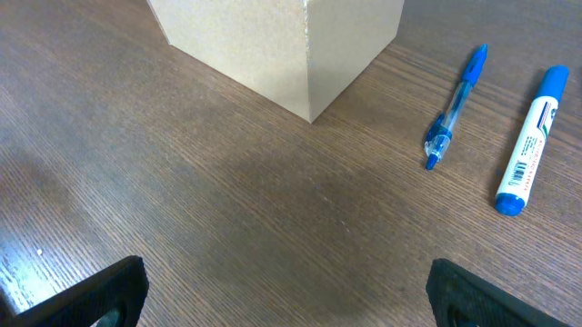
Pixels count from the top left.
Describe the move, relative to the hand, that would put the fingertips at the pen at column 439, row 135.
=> 109 mm to the right / 0 mm up / 131 mm forward
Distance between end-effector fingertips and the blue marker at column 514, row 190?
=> about 163 mm
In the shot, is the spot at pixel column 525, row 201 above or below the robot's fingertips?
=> above
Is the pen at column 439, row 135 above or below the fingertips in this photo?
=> above
